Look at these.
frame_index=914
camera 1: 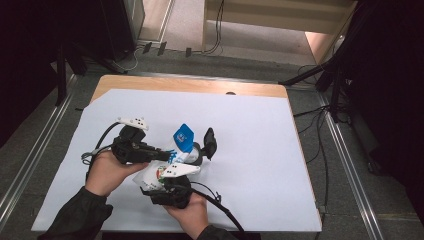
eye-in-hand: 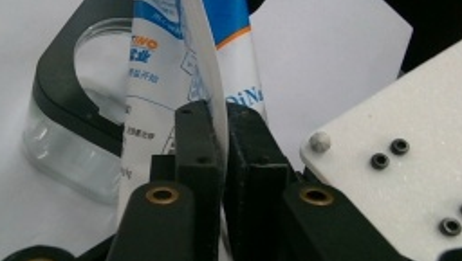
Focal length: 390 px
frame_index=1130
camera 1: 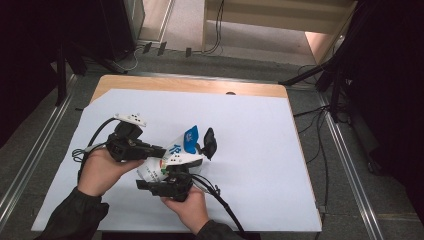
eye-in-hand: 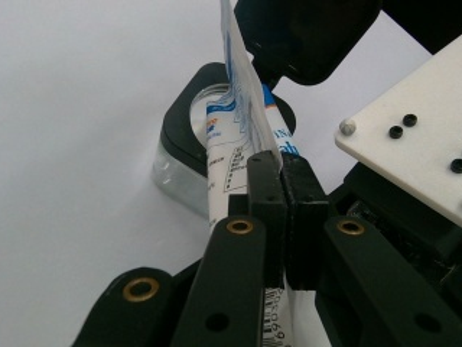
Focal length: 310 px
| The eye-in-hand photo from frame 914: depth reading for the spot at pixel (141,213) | 67mm |
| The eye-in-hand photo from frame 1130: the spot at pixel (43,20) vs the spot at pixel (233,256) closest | the spot at pixel (233,256) |
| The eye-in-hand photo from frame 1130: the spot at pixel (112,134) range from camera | 250mm |
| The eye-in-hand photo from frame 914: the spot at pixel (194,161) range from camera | 81mm |
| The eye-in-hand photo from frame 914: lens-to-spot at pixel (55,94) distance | 145mm |
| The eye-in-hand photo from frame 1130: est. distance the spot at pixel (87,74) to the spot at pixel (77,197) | 107mm |
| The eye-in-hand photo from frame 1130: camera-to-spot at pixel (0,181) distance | 213mm |
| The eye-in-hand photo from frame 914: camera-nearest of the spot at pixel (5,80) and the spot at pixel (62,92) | the spot at pixel (62,92) |
